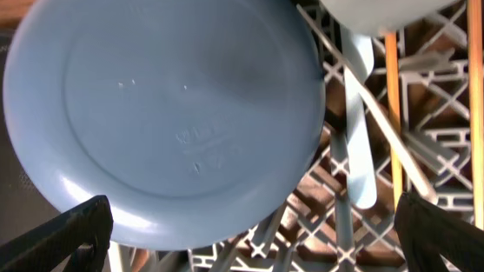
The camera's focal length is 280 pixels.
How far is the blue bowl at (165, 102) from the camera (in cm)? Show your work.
Real span: about 17.5 cm
Edge pixels: (3, 105), (324, 105)
Span in the image = 324 - 3 = 321 px
Depth = focal length * real span / span in the image = 280 * 17.5 / 321 = 15.3 cm
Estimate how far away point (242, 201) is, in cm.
16.0
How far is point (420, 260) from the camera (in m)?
0.081
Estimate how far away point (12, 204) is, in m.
0.365
